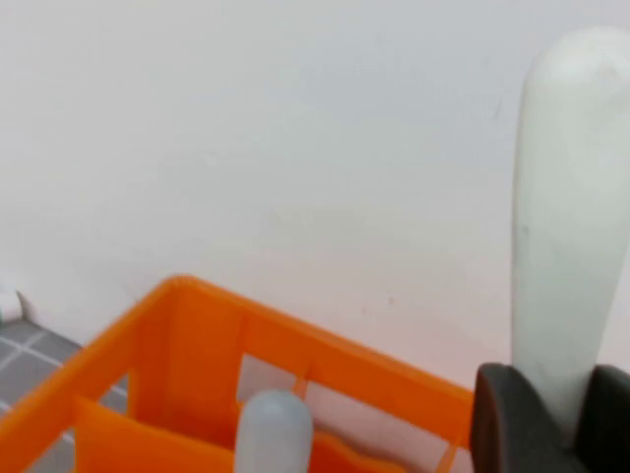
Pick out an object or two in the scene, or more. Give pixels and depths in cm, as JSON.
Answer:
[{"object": "knife", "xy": [563, 237], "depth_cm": 10.7}]

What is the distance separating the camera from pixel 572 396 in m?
0.117

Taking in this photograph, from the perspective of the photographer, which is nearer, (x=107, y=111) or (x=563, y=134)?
(x=563, y=134)

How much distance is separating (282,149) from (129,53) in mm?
89

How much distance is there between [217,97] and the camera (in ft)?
0.937

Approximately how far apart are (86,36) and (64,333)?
0.630 feet

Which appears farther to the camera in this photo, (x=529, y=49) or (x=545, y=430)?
(x=529, y=49)

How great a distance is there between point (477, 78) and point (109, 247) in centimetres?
25.5

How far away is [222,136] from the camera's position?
29.6 centimetres

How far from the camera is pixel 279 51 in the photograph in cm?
26.0

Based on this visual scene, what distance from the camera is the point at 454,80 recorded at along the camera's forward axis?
235 millimetres

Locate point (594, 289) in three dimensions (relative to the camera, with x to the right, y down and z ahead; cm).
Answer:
(5.1, 0.7, 11.0)

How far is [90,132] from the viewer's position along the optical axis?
334 millimetres

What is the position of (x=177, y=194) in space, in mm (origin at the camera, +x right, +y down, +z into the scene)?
(-75, -30, 330)

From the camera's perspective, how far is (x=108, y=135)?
329 millimetres

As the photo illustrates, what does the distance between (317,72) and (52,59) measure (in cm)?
15.1

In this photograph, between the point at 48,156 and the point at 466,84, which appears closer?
the point at 466,84

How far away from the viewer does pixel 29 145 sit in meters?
0.360
